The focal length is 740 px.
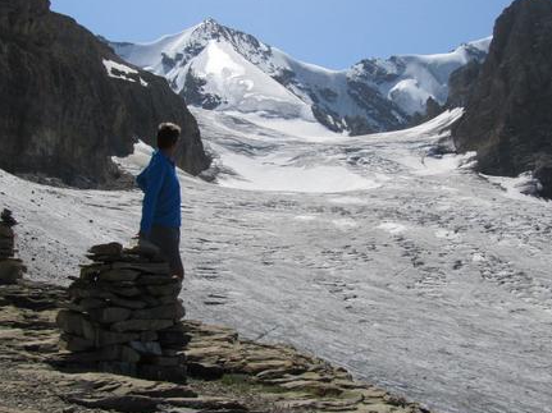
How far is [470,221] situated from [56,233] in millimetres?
27383

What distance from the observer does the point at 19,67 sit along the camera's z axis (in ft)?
167

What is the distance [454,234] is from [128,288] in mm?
34876

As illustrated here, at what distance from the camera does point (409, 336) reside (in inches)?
889

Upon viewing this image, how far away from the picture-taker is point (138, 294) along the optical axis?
8.95 metres

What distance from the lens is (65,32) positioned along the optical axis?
78.3m

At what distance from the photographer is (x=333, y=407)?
28.5ft

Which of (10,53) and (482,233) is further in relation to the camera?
(10,53)

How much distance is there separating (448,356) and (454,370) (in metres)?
1.63

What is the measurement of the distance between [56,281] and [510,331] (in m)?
15.1

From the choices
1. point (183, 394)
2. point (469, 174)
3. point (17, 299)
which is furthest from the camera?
point (469, 174)

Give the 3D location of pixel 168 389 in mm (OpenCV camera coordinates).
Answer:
(-1107, 1883, 7694)

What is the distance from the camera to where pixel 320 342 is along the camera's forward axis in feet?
66.2

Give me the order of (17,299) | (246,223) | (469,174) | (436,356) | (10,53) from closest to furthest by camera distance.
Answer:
(17,299) < (436,356) < (246,223) < (10,53) < (469,174)

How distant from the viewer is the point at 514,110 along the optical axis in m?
78.9

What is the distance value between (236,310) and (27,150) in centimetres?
3146

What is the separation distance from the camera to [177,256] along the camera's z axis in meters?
9.30

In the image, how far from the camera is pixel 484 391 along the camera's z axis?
56.6 ft

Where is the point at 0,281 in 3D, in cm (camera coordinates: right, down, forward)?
(-531, 145, 1437)

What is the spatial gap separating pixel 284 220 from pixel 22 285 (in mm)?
29960

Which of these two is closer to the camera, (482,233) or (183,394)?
(183,394)

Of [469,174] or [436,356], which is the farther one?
[469,174]

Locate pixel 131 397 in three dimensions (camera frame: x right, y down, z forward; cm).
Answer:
(-137, 180, 708)
